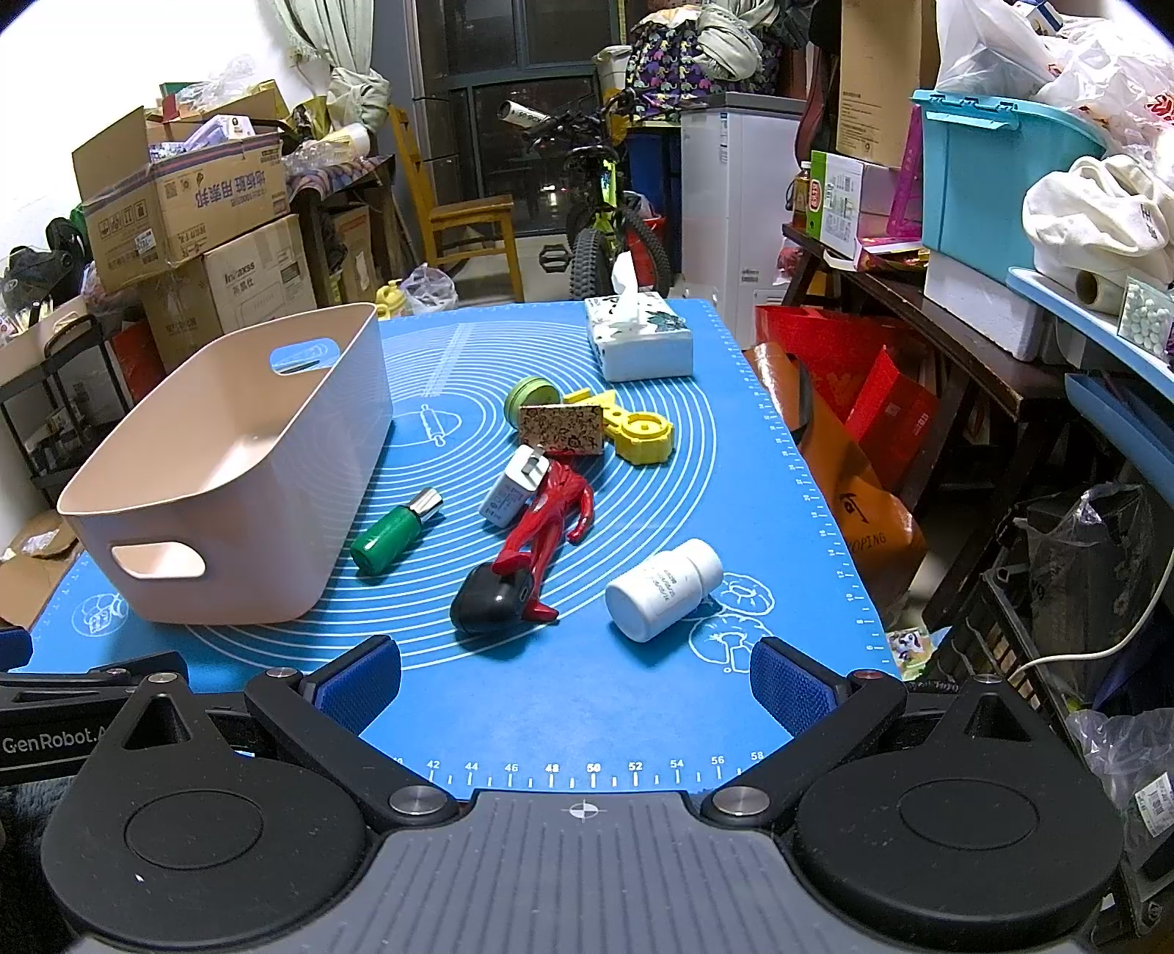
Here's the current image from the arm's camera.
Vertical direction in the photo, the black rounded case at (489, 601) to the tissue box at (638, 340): up.
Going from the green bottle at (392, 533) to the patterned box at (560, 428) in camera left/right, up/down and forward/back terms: 111 millimetres right, 75 millimetres up and 40 millimetres forward.
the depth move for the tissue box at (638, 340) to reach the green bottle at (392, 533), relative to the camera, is closer
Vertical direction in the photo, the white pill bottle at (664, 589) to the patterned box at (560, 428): up.
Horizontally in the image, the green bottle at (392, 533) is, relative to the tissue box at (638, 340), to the left.
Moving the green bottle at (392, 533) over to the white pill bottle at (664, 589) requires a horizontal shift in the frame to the right.
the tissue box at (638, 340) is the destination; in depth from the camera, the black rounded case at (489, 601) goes farther
